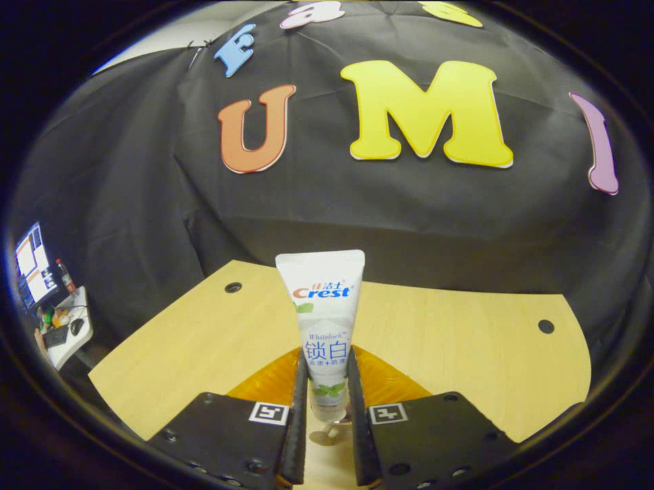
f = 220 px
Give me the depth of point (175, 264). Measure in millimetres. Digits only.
774
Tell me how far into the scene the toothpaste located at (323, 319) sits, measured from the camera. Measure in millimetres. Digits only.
114
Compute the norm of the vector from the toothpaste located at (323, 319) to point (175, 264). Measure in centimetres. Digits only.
93.1
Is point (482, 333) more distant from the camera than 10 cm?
Yep
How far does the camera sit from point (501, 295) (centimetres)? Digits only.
42.5
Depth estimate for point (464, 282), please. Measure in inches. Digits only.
18.4
